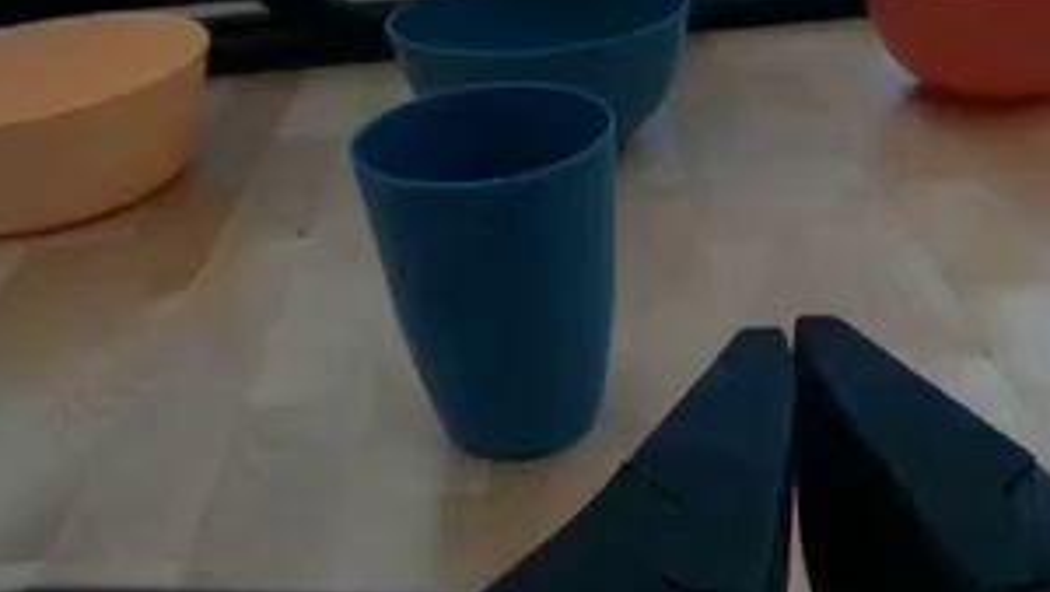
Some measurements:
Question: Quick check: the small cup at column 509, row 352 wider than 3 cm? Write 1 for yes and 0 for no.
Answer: 1

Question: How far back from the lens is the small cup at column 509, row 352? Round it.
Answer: 33 cm.

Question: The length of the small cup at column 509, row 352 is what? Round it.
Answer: 11 cm.

